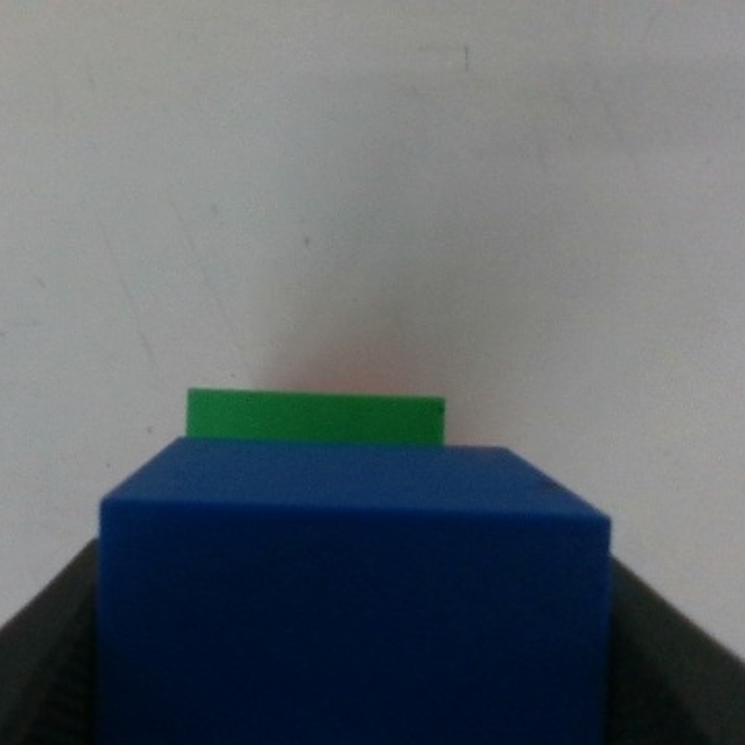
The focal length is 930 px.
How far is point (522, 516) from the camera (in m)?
0.106
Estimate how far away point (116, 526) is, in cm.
10.5
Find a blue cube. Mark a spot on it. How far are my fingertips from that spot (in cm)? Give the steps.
Where the fingertips would meet: at (327, 629), depth ≈ 11.9 cm
Blue cube: at (354, 590), depth ≈ 10.6 cm
Forward = object depth - fingertip depth = 10.6 - 11.9 = -1.3 cm
Right of the fingertips ≈ 0.2 cm
Down from the fingertips ≈ -0.8 cm
Straight-line distance = √(forward² + right² + down²) = √((-1.3)² + 0.2² + (-0.8)²) = 1.5 cm
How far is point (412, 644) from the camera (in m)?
0.106
